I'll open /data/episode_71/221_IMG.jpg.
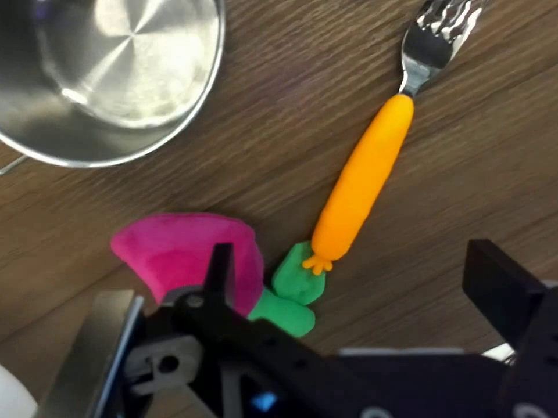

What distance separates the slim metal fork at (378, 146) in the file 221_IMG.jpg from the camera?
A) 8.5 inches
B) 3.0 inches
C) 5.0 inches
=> A
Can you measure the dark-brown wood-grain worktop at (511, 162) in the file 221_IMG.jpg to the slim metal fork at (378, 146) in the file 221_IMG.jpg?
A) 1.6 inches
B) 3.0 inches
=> B
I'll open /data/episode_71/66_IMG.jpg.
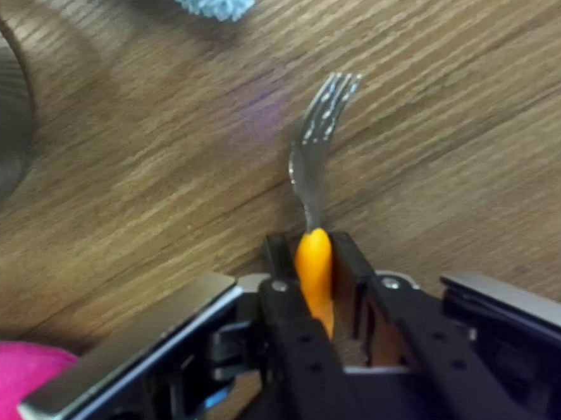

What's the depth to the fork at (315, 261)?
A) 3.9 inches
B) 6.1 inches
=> B
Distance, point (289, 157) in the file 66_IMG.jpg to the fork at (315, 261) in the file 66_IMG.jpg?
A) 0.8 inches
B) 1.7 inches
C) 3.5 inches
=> B
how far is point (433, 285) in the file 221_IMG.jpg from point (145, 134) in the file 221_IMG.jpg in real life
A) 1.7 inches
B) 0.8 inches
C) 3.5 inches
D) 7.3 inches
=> D
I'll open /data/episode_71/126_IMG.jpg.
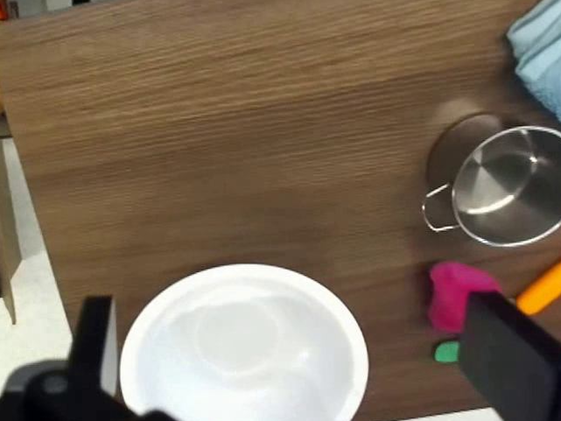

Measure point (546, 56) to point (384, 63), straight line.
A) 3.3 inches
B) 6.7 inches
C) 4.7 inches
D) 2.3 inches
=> C
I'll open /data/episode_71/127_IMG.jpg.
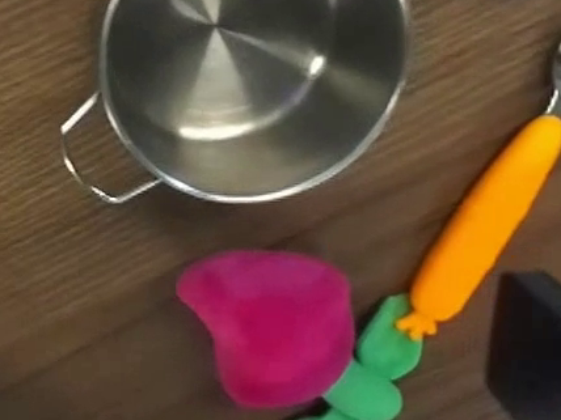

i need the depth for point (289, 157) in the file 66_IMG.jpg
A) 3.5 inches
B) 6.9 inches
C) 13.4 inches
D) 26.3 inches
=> B
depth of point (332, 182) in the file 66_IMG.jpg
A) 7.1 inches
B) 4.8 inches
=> A
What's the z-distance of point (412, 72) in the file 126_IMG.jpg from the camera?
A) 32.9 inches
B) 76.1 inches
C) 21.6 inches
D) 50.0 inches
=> C
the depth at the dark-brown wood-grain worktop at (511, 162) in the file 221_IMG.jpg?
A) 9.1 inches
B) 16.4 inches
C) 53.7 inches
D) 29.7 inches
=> A
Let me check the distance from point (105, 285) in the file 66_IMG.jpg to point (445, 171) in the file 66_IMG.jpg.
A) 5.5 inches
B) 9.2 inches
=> A
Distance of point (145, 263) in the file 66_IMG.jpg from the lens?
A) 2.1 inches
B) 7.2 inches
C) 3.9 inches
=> B
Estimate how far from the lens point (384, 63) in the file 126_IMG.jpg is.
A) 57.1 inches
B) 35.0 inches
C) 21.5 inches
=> C
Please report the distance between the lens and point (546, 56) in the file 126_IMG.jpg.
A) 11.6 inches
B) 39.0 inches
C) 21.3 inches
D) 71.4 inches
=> C
